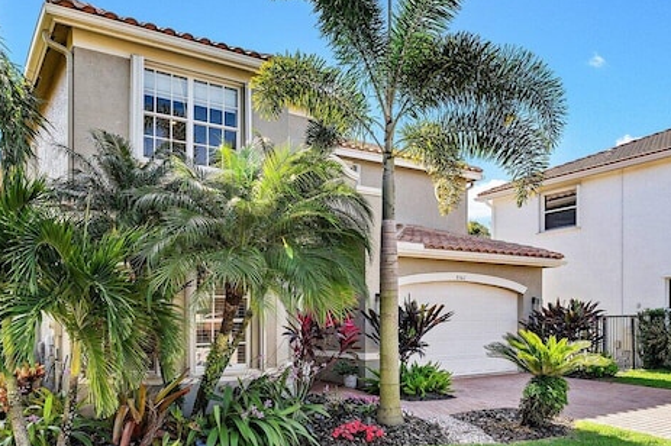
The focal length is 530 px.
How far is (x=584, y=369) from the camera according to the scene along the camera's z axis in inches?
670

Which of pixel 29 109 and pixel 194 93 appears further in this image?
pixel 194 93

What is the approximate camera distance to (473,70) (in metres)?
9.98

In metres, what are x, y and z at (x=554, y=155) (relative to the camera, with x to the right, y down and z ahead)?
(4.19, -1.29, 10.70)

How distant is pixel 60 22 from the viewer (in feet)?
31.1

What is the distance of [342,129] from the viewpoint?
412 inches

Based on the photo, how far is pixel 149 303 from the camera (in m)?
6.76

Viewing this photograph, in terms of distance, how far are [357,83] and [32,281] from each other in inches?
269

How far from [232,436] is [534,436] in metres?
5.36

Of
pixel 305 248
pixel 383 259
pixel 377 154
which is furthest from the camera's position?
pixel 377 154

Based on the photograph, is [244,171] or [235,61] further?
[235,61]

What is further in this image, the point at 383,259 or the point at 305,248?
the point at 383,259

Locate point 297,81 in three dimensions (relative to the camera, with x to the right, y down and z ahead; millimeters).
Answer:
(-716, -2589, 9773)

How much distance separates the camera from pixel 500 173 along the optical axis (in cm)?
1097

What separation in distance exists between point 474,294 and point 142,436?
38.1 ft

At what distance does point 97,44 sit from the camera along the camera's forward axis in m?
9.98

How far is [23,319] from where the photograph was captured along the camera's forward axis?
5.58 metres

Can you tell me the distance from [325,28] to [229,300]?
5.38 m

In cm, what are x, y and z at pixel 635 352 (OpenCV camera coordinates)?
(1074, 471, 1993)

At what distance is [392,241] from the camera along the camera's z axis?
9.82 m

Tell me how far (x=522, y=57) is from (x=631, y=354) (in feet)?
48.1

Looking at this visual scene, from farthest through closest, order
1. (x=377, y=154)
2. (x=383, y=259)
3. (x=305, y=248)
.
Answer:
(x=377, y=154) → (x=383, y=259) → (x=305, y=248)

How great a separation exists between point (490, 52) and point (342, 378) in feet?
28.5
